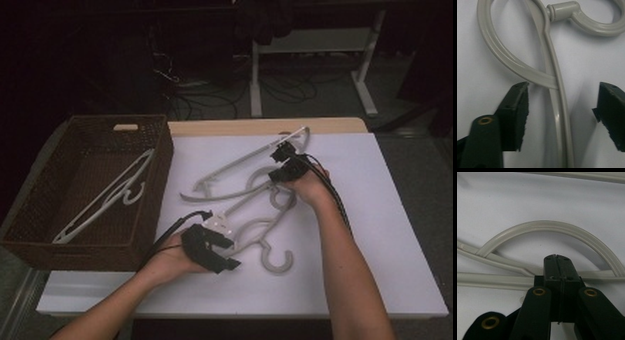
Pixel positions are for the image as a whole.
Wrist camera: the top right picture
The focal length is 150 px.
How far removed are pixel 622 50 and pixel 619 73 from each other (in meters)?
0.024

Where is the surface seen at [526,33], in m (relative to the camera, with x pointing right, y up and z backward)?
(-0.012, 0.043, -0.132)

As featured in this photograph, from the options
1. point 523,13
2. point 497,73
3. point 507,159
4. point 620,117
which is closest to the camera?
point 620,117

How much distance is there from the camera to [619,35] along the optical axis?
13.6cm

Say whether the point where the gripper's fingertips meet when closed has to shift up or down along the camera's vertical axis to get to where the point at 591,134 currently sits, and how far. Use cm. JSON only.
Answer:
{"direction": "down", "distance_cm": 2.8}

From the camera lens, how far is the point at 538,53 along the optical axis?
0.126 meters

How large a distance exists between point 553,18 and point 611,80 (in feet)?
0.232

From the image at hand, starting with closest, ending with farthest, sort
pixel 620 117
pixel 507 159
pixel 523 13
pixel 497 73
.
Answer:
pixel 620 117 < pixel 507 159 < pixel 497 73 < pixel 523 13

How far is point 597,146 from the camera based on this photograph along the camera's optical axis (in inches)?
4.07

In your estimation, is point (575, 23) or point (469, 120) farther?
point (575, 23)

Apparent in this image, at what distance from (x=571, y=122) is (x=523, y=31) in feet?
0.283

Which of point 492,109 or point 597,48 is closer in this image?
point 492,109

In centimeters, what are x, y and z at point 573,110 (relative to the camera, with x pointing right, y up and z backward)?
(2.4, -2.0, -11.1)

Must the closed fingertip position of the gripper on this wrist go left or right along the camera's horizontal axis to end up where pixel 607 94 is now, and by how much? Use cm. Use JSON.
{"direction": "right", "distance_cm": 2.0}

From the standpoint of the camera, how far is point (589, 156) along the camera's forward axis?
0.331ft

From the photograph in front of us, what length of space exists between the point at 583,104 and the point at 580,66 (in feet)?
0.106

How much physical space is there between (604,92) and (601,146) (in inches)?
1.72

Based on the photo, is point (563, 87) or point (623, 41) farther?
point (623, 41)

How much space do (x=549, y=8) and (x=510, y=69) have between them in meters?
0.067

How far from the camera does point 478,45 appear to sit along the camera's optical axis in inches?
4.98

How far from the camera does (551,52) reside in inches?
3.98

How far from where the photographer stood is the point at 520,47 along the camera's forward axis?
127 mm

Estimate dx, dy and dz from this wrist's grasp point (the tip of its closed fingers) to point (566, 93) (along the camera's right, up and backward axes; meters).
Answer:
(0.003, 0.000, -0.003)

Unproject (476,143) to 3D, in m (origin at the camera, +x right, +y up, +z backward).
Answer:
(-0.021, -0.020, -0.051)

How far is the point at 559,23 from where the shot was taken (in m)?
0.137

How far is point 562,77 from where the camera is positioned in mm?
120

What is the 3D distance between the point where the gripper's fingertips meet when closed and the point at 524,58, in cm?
4.3
